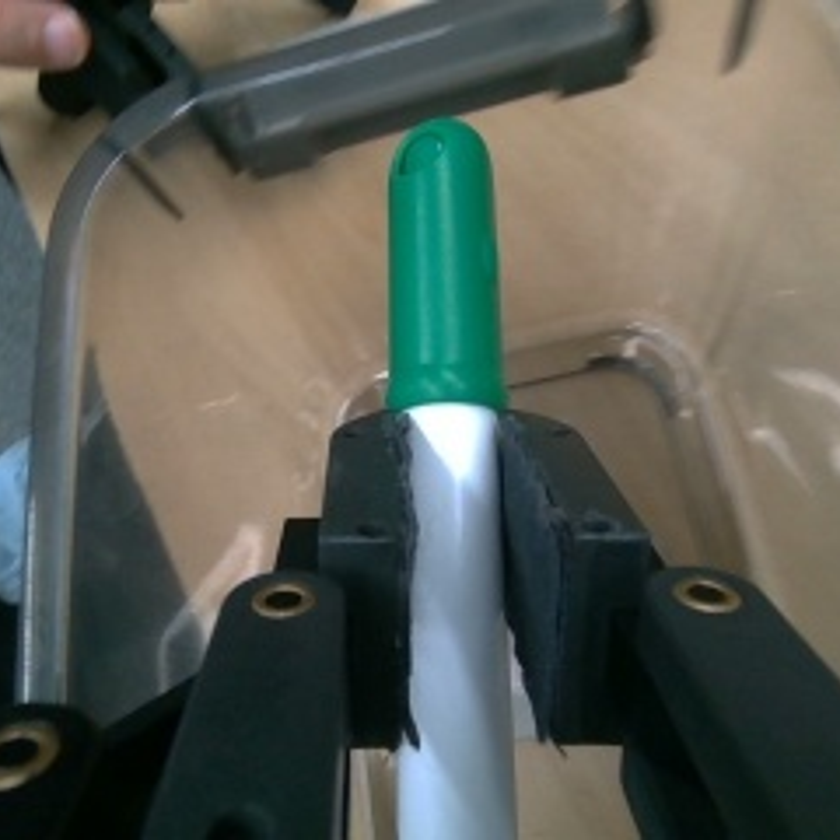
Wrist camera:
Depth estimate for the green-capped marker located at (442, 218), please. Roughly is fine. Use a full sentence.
Along the camera's viewing axis, the green-capped marker located at (442, 218) is 11 centimeters out.

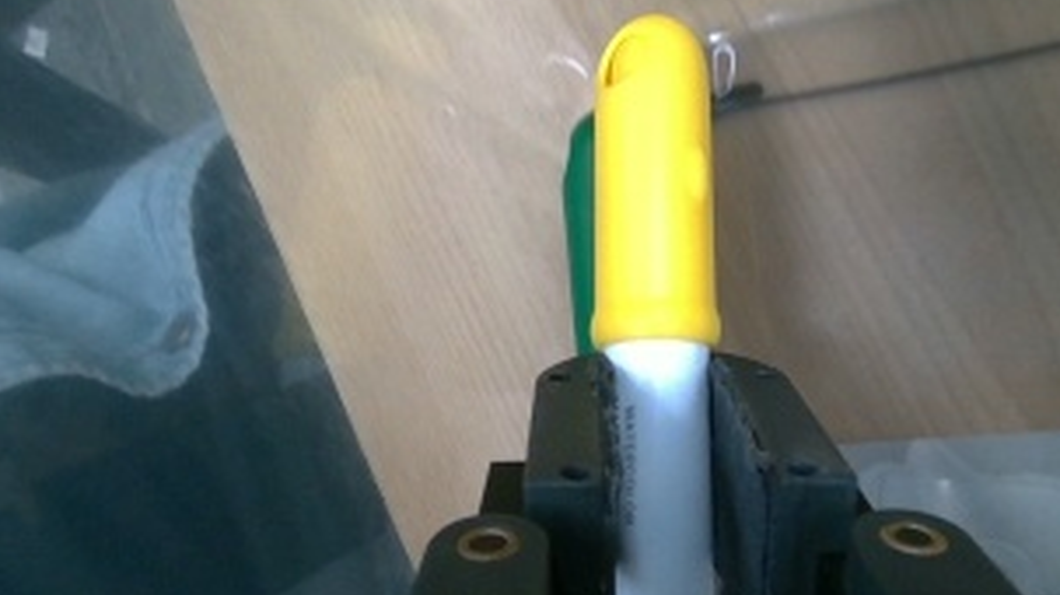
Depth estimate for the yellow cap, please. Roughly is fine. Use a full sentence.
Along the camera's viewing axis, the yellow cap is 10 centimeters out.

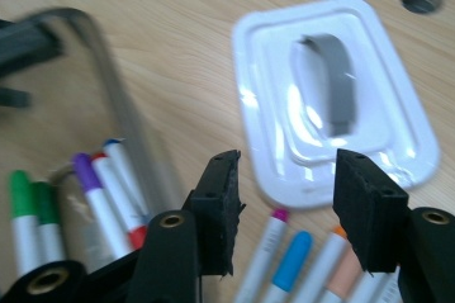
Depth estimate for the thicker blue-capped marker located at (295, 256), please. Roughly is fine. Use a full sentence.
Along the camera's viewing axis, the thicker blue-capped marker located at (295, 256) is 22 centimeters out.

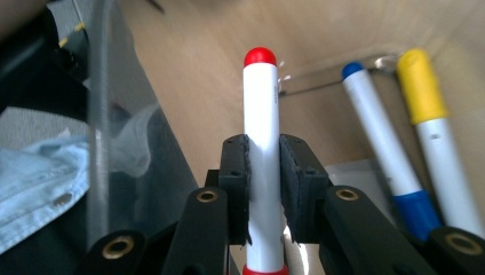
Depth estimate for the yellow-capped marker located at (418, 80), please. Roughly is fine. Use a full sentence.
Along the camera's viewing axis, the yellow-capped marker located at (418, 80) is 15 centimeters out.

